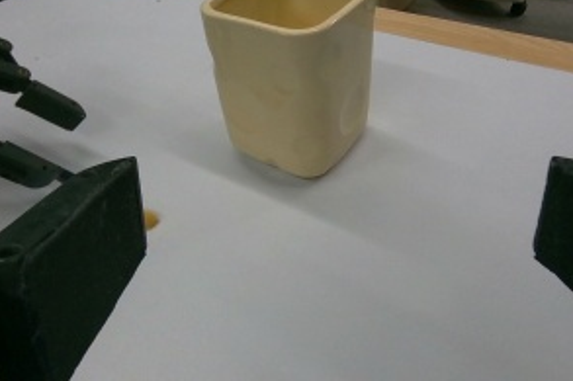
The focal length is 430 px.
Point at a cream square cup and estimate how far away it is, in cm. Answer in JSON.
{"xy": [306, 42], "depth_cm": 21.0}
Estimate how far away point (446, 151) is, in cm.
29.4
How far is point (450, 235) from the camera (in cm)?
24.2
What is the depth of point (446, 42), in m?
0.440
